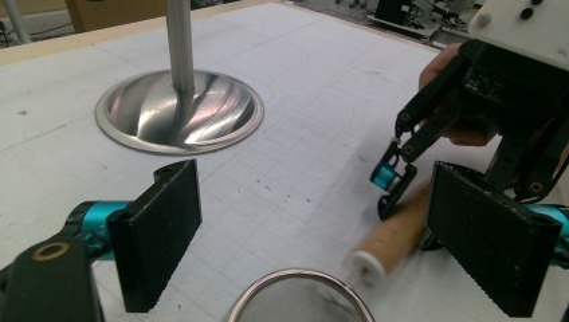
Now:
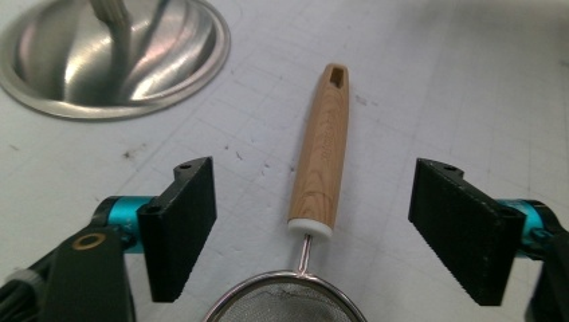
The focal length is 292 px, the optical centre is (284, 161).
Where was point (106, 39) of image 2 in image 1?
[175, 101]
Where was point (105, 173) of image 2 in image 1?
hidden
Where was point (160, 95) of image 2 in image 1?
[211, 142]
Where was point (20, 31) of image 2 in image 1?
[115, 94]
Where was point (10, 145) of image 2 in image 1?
[100, 164]
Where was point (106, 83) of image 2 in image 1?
[173, 130]
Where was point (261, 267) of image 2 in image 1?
[282, 266]
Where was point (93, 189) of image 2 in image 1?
hidden
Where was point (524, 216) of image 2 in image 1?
on the gripper
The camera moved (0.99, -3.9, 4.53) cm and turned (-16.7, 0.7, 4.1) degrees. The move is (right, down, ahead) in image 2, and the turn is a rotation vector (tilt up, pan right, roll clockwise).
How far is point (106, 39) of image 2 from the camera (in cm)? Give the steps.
Match in image 1: (175, 101)
Lens distortion: small
Without the rotation = (175, 101) rotated by (16.7, -0.7, -4.1) degrees = (151, 13)
Parallax in x = 151 - 106 = 45 px
Pixels from centre = 151 - 284 = -133 px
Depth = (focal length × move right - pixels from centre × move ahead) / parallax = (292 × 0.99 - (-133) × 4.53) / 45 = (289.08 - (-602.49)) / 45 = 891.57 / 45 = 19.8 cm
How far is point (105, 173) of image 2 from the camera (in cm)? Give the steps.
Match in image 1: hidden, so can't triangulate
Depth by eye ≈ 15.0 cm
